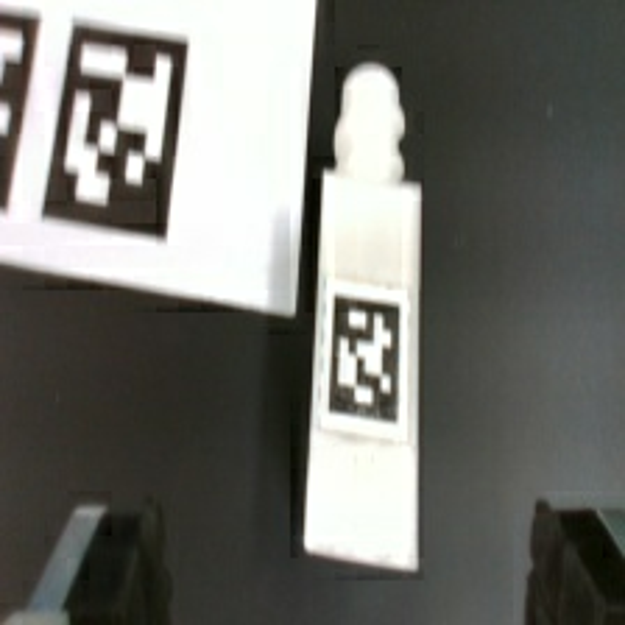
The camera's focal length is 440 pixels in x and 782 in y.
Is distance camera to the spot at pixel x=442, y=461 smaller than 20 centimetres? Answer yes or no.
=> Yes.
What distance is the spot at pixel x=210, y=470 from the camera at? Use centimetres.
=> 15.0 centimetres.
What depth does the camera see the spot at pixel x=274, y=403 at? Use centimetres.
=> 15.4 centimetres.
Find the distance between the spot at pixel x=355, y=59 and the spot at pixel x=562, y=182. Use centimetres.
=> 8.4 centimetres.
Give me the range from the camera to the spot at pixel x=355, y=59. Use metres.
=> 0.178 metres.
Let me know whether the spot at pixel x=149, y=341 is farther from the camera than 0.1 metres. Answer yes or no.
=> Yes.
